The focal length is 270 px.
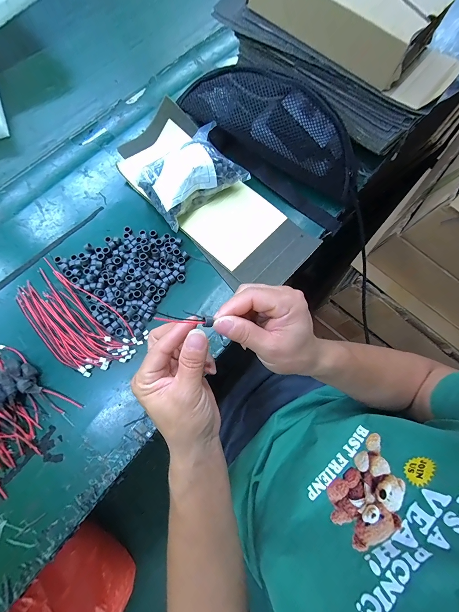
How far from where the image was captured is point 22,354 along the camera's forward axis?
1.079 ft

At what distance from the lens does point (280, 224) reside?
39.7cm

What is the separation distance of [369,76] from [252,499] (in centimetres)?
58.0

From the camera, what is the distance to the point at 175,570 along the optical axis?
0.245m

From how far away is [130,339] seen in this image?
13.23 inches

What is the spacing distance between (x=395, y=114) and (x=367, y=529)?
0.488m

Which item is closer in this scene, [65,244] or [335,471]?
[335,471]

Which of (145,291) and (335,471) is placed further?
(145,291)

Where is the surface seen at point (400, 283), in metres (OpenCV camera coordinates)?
(0.364, -0.048, 0.584)

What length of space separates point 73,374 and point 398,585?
1.132 ft

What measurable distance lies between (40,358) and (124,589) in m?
0.827

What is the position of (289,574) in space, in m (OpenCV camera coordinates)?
(0.051, 0.231, 0.236)

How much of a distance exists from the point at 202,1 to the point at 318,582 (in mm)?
891

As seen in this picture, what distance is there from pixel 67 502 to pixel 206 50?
710 mm

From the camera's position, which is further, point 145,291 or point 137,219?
point 137,219

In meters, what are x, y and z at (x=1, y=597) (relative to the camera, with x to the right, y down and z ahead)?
(-0.219, 0.280, 0.264)

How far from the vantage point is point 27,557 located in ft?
0.897

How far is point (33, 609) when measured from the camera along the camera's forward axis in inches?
22.89

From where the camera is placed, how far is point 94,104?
0.447m

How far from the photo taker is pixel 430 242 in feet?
1.523

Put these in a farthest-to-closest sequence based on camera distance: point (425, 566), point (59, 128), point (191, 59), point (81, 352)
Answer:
point (191, 59)
point (59, 128)
point (81, 352)
point (425, 566)

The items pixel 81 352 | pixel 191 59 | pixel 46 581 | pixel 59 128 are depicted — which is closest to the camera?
pixel 81 352

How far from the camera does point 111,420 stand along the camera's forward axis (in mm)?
315
